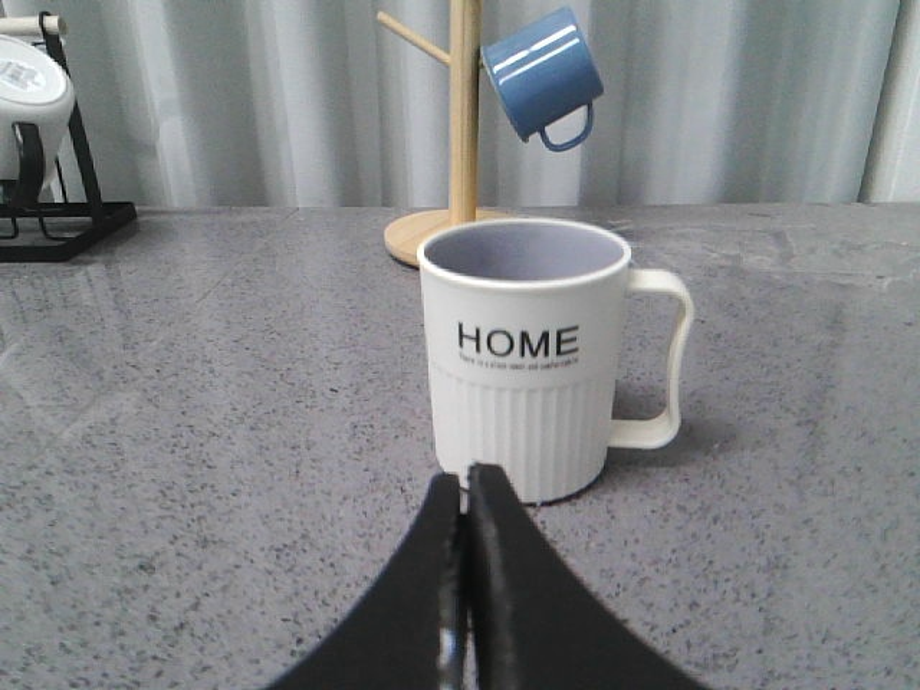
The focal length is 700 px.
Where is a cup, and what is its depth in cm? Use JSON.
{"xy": [522, 293], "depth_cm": 23.2}
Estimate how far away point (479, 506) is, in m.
0.098
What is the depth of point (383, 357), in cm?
39.6
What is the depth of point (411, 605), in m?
0.076
